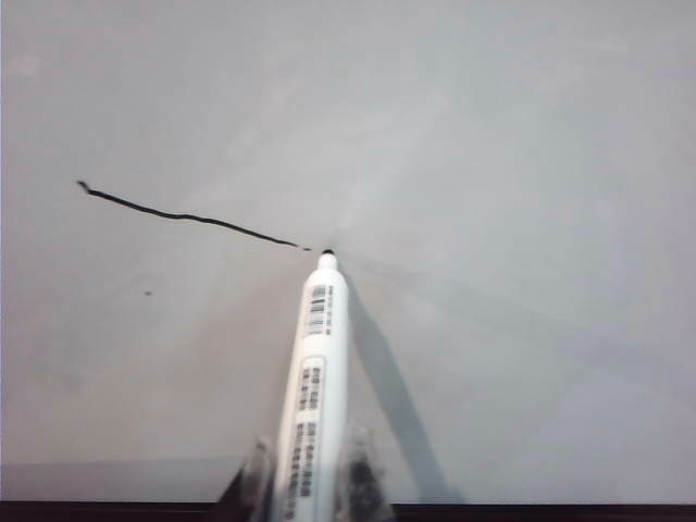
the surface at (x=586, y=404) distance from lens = 0.21 m
